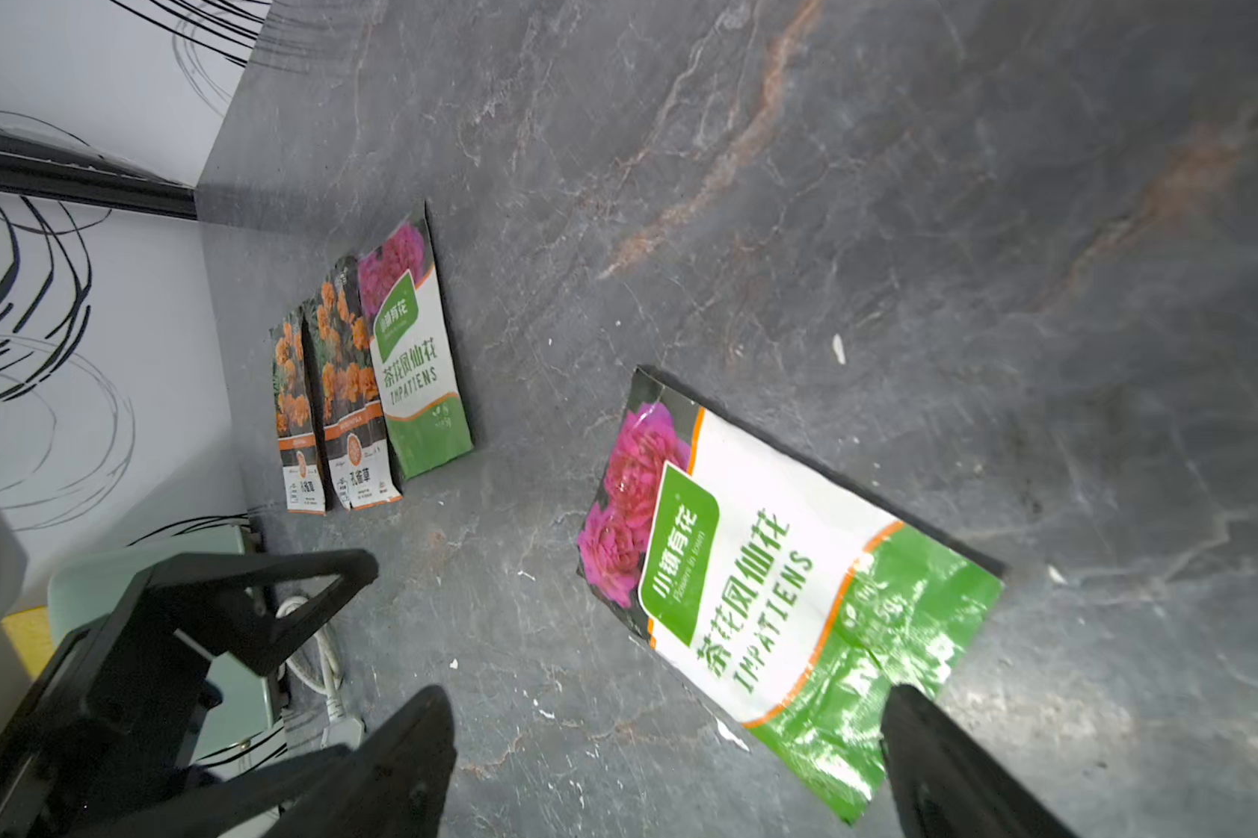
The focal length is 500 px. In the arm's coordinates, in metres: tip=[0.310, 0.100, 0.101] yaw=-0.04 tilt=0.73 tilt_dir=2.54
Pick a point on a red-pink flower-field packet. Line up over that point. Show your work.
Red-pink flower-field packet: pixel (793, 597)
Spot straight below the gripper: (842, 562)
Gap right in the image ~ -0.016 m
Gap up in the image ~ -0.015 m
Image right, in the arm's axes = (cos(yaw), sin(yaw)) = (cos(-0.04), sin(-0.04)) = (0.999, -0.040)
Image up, in the arm's axes = (-sin(yaw), cos(yaw)) = (0.040, 0.999)
Move = gap right * image right + gap up * image up = -0.016 * (0.999, -0.040) + (-0.015) * (0.040, 0.999) = (-0.017, -0.014) m
Target = tip + move = (0.310, 0.100) + (-0.017, -0.014) = (0.293, 0.086) m
Length of the move = sqrt((-0.017)**2 + (-0.014)**2) = 0.022 m
Lined up before the move (within 0.02 m)? 0.022 >= 0.02, so no
